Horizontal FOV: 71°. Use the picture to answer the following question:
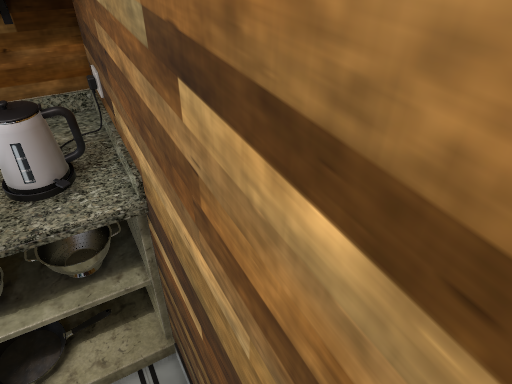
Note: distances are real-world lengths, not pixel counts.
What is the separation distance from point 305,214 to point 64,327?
1580 millimetres

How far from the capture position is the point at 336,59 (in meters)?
0.18

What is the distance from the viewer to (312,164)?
0.723ft

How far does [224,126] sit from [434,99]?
0.22 m

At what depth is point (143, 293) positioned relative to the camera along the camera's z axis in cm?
162.1

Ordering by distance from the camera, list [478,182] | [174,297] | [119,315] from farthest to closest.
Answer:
[119,315] → [174,297] → [478,182]

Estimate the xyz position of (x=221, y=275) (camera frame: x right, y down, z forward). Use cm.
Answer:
(-4.7, 11.4, 49.4)

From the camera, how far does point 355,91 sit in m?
0.17

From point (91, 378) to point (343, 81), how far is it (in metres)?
1.51

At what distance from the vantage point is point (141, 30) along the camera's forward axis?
0.49 metres

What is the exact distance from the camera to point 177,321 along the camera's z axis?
1163mm

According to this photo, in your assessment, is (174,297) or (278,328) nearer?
(278,328)

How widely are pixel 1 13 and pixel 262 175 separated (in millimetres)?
1262

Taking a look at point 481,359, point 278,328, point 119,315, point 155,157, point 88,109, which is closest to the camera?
point 481,359

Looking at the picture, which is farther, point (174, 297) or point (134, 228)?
point (134, 228)

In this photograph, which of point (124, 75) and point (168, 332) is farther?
point (168, 332)

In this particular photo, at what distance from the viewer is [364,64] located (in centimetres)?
16.1

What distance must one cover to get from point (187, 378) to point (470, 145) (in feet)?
4.66

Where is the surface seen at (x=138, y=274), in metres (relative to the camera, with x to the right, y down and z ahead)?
(-0.410, 0.288, 1.261)

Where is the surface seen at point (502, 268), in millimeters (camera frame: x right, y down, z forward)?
(90, 28, 131)

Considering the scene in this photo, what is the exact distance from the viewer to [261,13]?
22.2cm

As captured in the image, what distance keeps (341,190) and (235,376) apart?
515 mm

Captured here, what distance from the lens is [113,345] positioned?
1.43 metres
